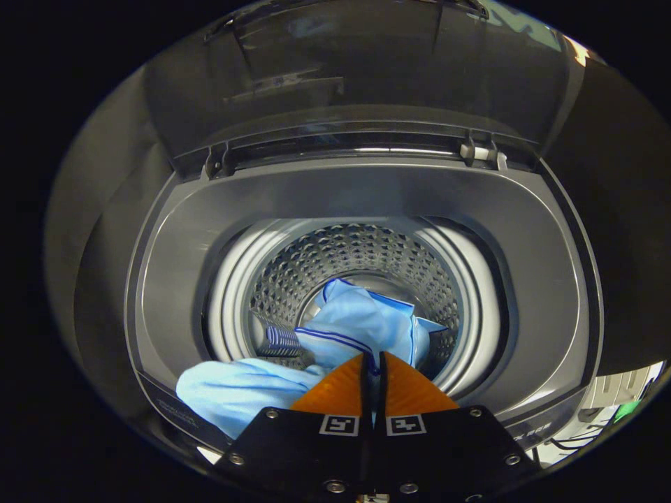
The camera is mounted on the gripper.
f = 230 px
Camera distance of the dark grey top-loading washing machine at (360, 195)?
18.0 cm.
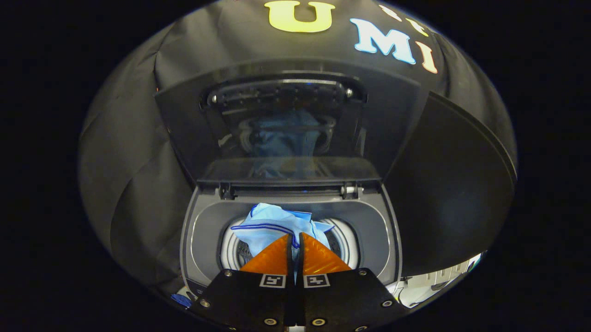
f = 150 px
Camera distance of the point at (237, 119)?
18.0 cm.
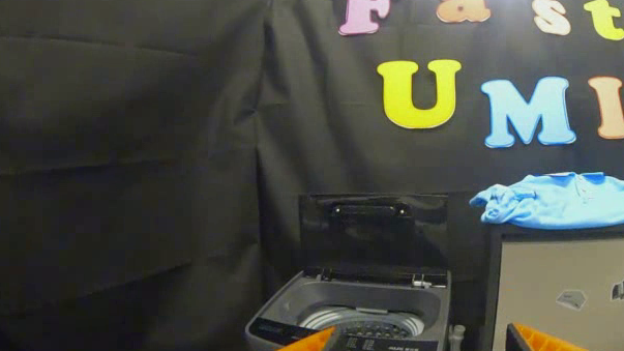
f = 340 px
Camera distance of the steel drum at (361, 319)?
71.8 cm.
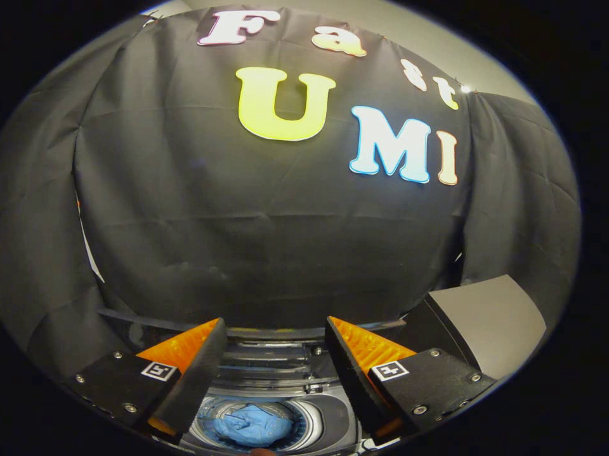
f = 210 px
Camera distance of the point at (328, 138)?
64.7 cm.
